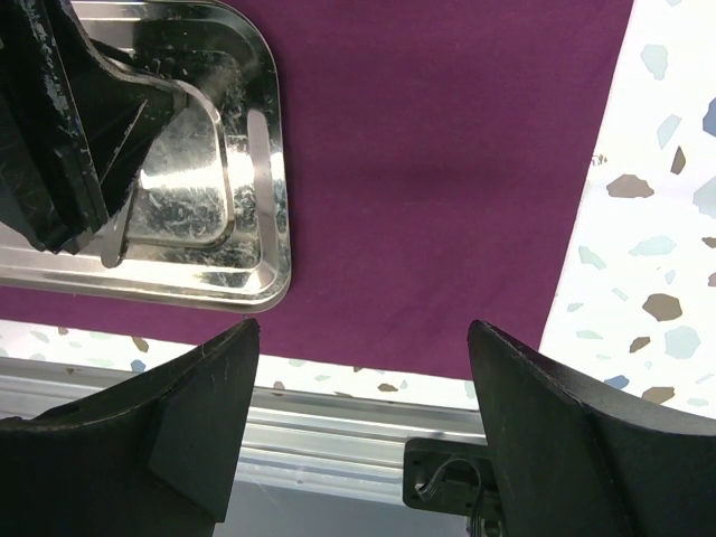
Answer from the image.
I'm wondering how far pixel x=102, y=33 is from the speckled table seen at x=660, y=224.
a. 16.1 cm
b. 28.3 cm
c. 49.9 cm
d. 9.1 cm
b.
which is nearer, the aluminium rail seen at x=336, y=432 or the cloth seen at x=448, y=168
a. the cloth
b. the aluminium rail
a.
Looking at this photo, what's the depth of the tray seen at x=274, y=224?
a. 34.0 cm
b. 24.2 cm
b.
What's the length of the vector from the aluminium rail seen at x=336, y=432 to the cloth seen at x=448, y=168?
a. 33.1 cm
b. 21.3 cm
b.
